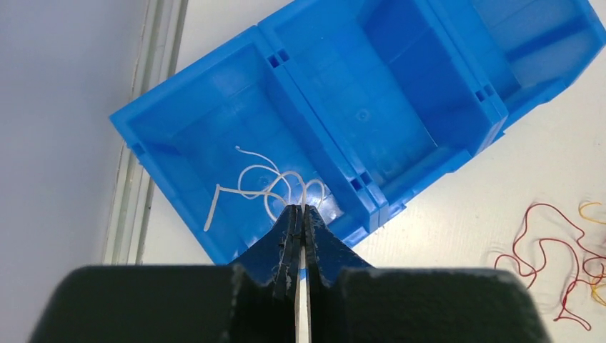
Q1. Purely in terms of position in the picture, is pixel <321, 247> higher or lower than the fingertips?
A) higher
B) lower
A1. B) lower

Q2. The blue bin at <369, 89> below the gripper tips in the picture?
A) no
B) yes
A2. A) no

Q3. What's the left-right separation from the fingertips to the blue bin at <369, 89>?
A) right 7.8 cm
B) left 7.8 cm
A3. A) right 7.8 cm

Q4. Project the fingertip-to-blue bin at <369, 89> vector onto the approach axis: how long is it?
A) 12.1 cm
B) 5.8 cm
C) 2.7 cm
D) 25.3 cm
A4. D) 25.3 cm

